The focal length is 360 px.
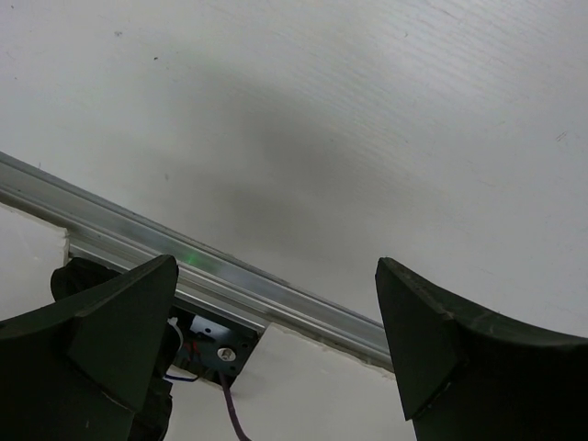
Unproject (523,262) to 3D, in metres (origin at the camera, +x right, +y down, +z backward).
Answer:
(0.185, 0.030, -0.279)

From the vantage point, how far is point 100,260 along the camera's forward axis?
346mm

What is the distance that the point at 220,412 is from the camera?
16.94 inches

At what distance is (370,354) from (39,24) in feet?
1.255

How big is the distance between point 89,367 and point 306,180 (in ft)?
0.680

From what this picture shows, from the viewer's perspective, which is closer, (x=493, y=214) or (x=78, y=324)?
(x=78, y=324)

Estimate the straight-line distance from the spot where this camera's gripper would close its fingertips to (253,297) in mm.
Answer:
201

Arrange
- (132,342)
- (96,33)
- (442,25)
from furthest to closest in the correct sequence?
(96,33) > (442,25) > (132,342)

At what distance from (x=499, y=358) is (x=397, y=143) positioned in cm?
20.6

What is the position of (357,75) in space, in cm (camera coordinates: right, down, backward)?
(4.6, -9.5, -23.1)

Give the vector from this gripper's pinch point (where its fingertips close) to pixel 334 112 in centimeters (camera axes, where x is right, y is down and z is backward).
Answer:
(3.8, -9.3, -9.6)

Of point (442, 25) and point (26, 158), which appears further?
point (26, 158)

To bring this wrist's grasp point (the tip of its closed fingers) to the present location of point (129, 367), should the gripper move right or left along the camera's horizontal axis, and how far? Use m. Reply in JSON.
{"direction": "left", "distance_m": 0.042}

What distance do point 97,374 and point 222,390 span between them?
0.353 meters

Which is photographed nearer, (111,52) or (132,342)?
(132,342)

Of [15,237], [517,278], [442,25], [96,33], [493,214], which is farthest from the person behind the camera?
[15,237]

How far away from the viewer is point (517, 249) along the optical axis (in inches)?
10.80

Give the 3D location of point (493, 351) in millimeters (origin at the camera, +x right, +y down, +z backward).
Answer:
(37, 23, -64)

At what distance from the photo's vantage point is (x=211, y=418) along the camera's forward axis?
438mm

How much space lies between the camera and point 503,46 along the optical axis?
0.211 metres

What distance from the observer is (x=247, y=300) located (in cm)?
34.5

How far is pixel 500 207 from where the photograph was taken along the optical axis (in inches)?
10.24

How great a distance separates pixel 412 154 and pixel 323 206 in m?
0.075

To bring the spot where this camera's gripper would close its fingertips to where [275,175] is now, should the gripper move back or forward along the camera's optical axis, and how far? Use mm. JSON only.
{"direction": "forward", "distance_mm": 125}

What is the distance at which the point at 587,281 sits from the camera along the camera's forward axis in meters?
0.280

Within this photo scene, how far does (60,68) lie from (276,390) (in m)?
0.357

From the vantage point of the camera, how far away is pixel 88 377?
8.7 cm
